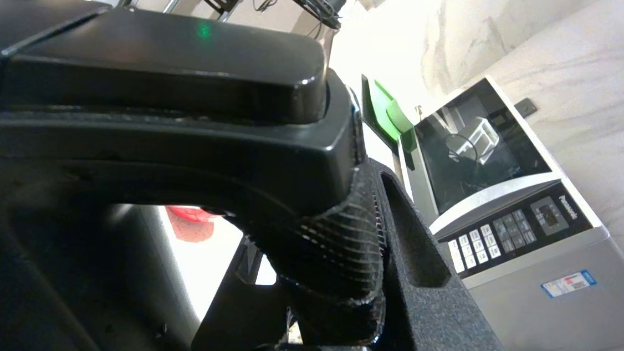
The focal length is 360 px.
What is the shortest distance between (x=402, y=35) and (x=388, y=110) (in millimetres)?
523

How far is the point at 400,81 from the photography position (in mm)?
1491

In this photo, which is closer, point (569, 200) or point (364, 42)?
point (569, 200)

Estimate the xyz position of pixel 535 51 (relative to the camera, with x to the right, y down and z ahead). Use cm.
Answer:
(79.1, -43.8, 129.7)

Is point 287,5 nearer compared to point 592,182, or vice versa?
point 592,182

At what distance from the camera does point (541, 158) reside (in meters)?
0.600

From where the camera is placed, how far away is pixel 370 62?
1.321m

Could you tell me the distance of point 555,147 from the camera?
98.3cm

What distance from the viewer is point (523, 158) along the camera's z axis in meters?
0.628

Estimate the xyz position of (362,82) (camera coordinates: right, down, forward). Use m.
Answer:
(0.153, -0.284, 1.116)

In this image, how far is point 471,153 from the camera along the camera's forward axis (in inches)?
29.04

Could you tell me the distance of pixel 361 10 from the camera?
166.0 cm

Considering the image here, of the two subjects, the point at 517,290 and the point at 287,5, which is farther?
the point at 287,5

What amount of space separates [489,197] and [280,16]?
1.128 meters

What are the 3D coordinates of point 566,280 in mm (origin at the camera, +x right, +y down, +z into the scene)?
(381, 157, 539)

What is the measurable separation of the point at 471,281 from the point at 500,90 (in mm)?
444

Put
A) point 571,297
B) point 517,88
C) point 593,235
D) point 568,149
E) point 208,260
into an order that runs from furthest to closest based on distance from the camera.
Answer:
1. point 517,88
2. point 568,149
3. point 571,297
4. point 593,235
5. point 208,260

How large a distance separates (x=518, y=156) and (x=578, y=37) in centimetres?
82.5

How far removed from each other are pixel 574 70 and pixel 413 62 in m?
0.550

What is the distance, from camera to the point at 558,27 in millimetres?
1280

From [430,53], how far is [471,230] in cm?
102.6

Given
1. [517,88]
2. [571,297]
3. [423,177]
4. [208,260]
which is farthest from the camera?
[517,88]

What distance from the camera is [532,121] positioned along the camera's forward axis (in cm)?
110.3
